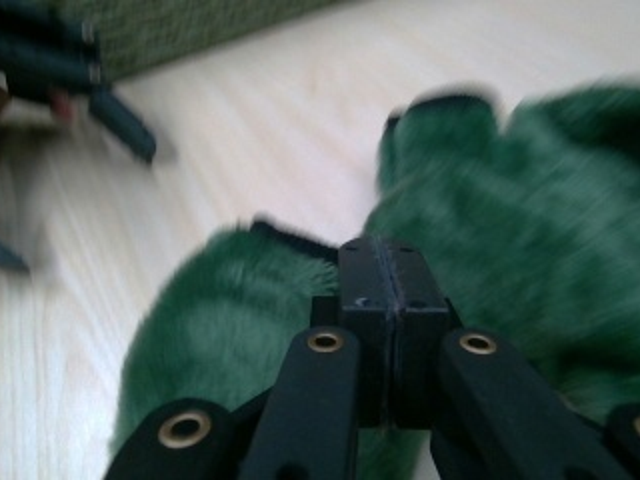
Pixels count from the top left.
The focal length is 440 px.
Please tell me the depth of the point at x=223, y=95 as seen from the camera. Estimated at 279 mm.
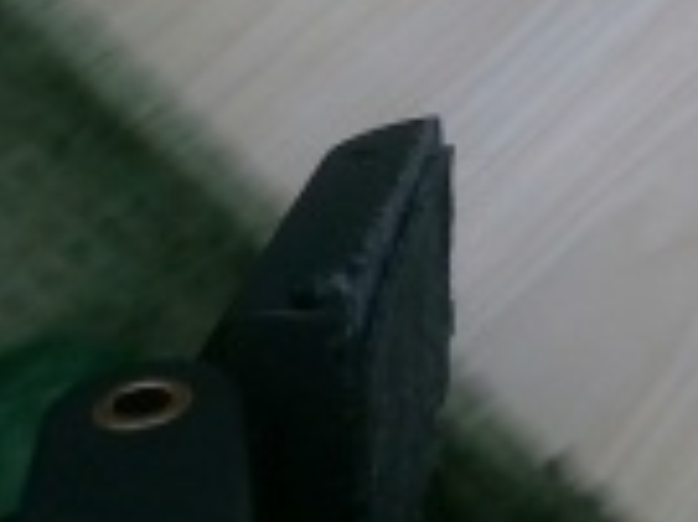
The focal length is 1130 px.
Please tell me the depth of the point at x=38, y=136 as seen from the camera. Estimated at 297 mm.
